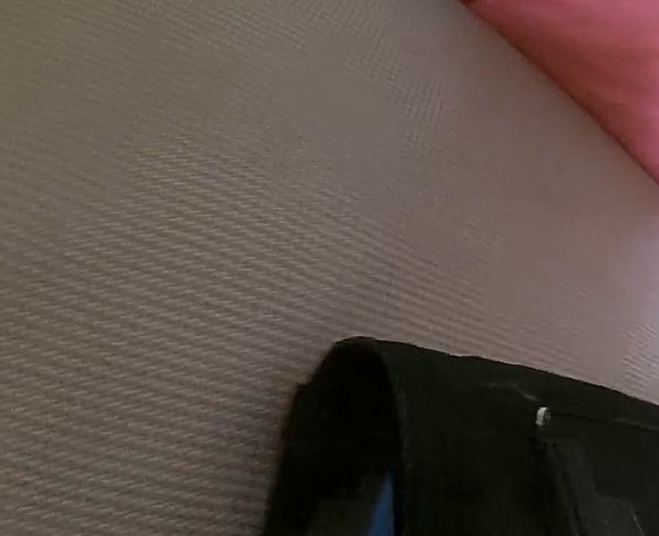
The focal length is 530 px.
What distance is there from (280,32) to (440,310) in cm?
10.1

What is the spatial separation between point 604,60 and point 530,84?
39 millimetres

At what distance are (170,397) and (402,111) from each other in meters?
0.119

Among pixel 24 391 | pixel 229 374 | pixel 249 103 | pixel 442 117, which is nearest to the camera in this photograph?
pixel 24 391

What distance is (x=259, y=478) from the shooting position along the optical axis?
0.108 meters

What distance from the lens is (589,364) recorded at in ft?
0.598

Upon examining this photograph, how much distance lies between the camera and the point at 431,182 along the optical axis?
0.553ft

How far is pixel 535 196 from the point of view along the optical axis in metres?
0.199

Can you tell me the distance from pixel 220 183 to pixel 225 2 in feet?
0.213

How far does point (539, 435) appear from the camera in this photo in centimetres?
14.2

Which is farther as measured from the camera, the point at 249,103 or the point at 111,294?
the point at 249,103

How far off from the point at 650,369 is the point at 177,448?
20.9 cm

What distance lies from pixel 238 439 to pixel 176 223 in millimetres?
50

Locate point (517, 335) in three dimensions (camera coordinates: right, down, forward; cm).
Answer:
(6.2, 2.2, 16.6)

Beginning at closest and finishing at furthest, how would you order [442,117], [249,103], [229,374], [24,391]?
[24,391] < [229,374] < [249,103] < [442,117]

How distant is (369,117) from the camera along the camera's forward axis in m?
0.164

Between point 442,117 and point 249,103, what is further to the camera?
point 442,117

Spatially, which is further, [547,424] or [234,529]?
[547,424]

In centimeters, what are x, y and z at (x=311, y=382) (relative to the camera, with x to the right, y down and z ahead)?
(-0.5, 2.6, 12.1)

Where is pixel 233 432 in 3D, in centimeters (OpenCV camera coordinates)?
(-2.2, 3.5, 10.9)

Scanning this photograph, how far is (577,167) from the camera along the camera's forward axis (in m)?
0.228

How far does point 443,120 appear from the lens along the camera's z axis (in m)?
0.183

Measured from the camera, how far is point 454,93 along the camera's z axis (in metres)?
0.193
